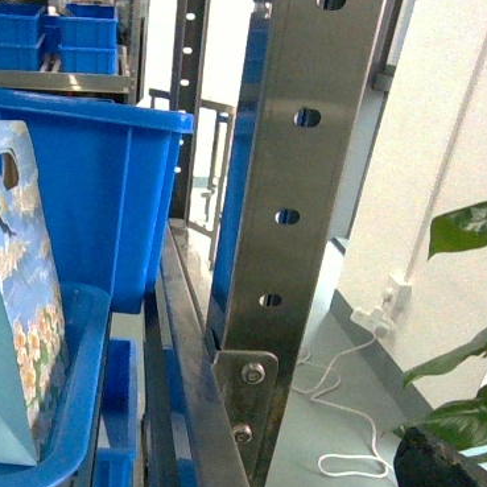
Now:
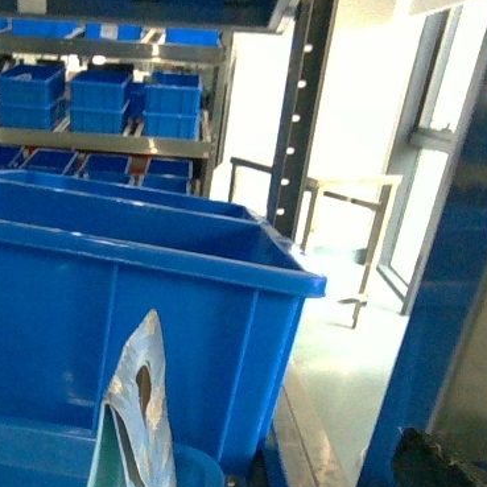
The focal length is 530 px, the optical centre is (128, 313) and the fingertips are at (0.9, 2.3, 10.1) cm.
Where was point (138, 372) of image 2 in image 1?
[0, 153]
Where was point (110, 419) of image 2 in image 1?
out of view
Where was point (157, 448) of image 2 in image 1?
[29, 231]
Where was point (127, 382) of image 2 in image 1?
out of view
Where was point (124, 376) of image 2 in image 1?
out of view
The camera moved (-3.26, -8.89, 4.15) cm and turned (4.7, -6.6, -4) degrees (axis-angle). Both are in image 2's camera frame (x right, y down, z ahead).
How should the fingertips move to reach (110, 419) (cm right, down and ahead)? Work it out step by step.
Match in image 1: out of view, so can't triangulate
Depth ~ 17.3 cm
Right of the camera = (x - centre x) * depth / focal length = (110 - 128) * 17.3 / 530 = -0.6 cm
Down from the camera = (y - centre y) * depth / focal length = (419 - 313) * 17.3 / 530 = 3.5 cm
Offset = (right, down, depth) - fingertips = (-0.6, 3.5, 17.3) - (0.9, 2.3, 10.1) = (-1.5, 1.2, 7.2) cm
Between the fingers? no
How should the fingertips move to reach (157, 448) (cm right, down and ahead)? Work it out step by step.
Match in image 1: (29, 231)
Lens distortion: small
With the camera's turn undone = (29, 231) rotated by (-4.7, 6.6, 4) degrees = (96, 271)
Parallax in y = 271 - 448 = -177 px
Pixels from centre = 271 - 313 = -42 px
Depth = (focal length * move down - pixels from centre * move ahead) / parallax = (530 * (-8.89) - (-42) * 4.15) / (-177) = (-4711.7 - (-174.3)) / (-177) = -4537.4 / (-177) = 25.6 cm
Right of the camera = (x - centre x) * depth / focal length = (157 - 128) * 25.6 / 530 = 1.4 cm
Down from the camera = (y - centre y) * depth / focal length = (448 - 313) * 25.6 / 530 = 6.5 cm
Offset = (right, down, depth) - fingertips = (1.4, 6.5, 25.6) - (0.9, 2.3, 10.1) = (0.5, 4.2, 15.5) cm
Between the fingers? no
